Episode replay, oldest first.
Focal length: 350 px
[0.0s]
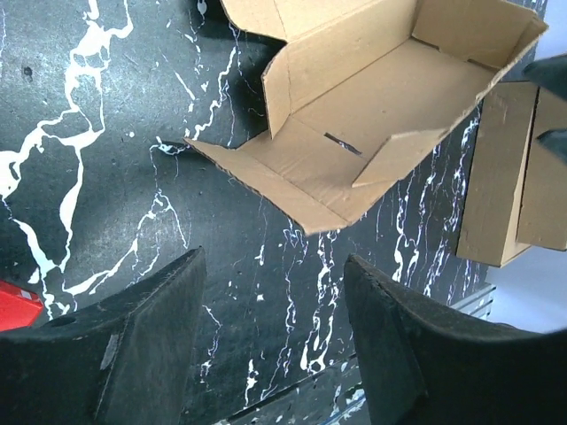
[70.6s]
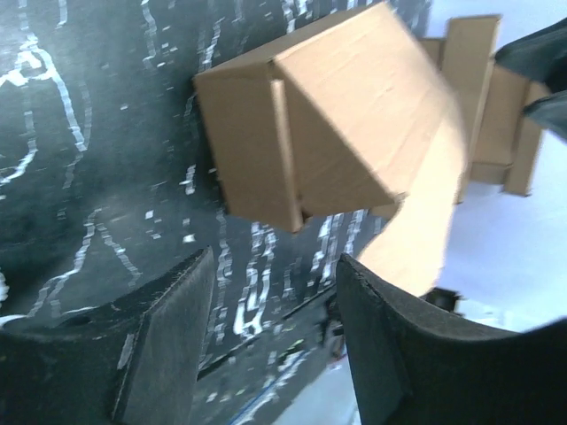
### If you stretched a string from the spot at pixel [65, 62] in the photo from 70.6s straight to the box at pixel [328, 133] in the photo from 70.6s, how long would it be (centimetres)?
Looks like 11 centimetres.

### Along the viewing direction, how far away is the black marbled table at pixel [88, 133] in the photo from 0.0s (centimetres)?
It's 17 centimetres away.

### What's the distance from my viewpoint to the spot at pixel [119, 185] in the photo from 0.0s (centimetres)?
That's 18 centimetres.

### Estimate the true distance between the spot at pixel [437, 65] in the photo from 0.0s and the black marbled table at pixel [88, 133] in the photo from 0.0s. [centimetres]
Somewhere around 27 centimetres.

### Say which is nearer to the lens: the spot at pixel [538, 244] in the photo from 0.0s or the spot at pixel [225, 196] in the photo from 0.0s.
The spot at pixel [225, 196] in the photo from 0.0s sits closer.

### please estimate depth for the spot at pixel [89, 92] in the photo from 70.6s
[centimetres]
14 centimetres, roughly.

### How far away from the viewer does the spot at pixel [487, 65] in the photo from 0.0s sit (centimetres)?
29 centimetres or so.

